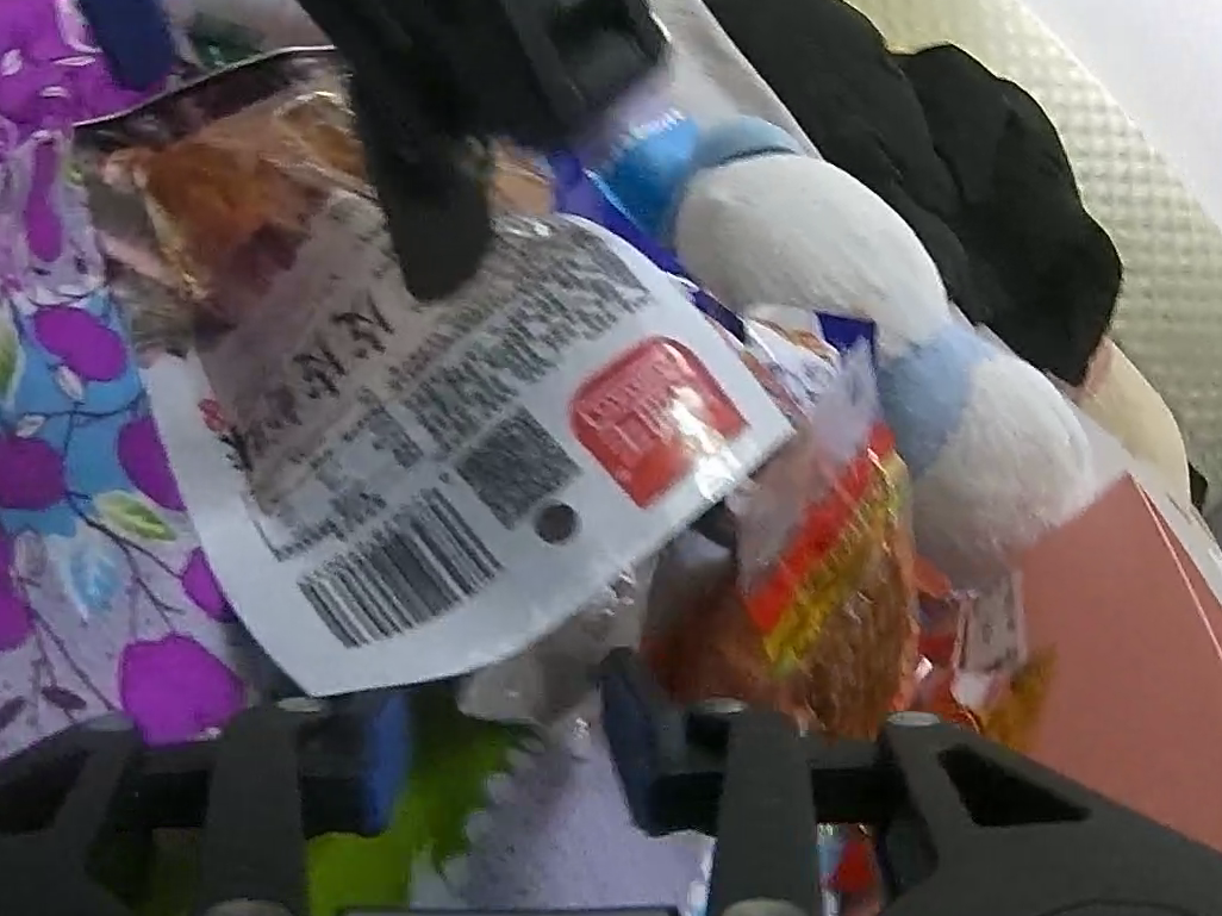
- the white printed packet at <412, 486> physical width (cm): 10.8
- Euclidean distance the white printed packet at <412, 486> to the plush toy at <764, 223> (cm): 24.1
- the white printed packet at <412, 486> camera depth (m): 0.165
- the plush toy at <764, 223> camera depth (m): 0.346
